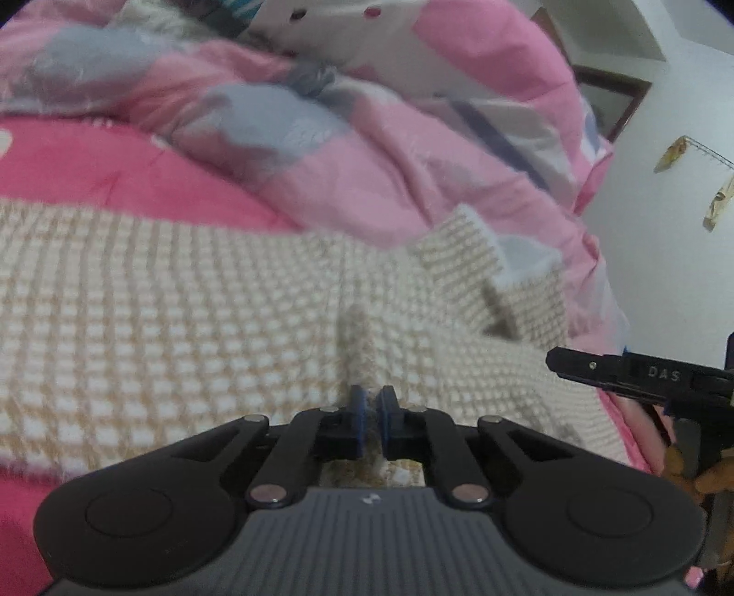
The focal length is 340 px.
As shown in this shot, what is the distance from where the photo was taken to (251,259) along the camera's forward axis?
8.21 inches

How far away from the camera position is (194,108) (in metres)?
0.276

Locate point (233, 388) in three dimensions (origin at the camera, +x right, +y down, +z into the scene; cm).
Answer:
(-5.7, 3.2, 13.4)

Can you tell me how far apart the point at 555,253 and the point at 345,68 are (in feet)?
1.227

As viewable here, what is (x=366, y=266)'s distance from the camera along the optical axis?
0.838 feet

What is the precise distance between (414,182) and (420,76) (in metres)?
0.183

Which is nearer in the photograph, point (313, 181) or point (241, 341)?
point (241, 341)

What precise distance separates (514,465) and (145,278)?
17.4cm

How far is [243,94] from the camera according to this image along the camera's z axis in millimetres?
292

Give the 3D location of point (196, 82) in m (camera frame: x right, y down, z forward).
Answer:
(-0.191, -0.254, 0.279)

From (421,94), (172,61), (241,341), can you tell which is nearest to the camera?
(241,341)

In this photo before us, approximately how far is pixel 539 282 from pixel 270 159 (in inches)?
12.27

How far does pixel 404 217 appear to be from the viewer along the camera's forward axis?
34.5 cm

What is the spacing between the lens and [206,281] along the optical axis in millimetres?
171

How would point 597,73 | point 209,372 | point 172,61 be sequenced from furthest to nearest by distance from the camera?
point 597,73, point 172,61, point 209,372

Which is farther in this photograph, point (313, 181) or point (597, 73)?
point (597, 73)

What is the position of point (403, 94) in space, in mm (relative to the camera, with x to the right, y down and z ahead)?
(50, -311, 417)

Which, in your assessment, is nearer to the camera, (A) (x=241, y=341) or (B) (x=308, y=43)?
(A) (x=241, y=341)

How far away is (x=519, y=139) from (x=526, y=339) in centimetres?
31.2

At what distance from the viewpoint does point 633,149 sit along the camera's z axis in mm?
1405

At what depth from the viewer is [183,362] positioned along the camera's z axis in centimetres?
12.8

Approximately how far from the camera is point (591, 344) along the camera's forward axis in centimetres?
46.8

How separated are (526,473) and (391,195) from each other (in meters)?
0.335
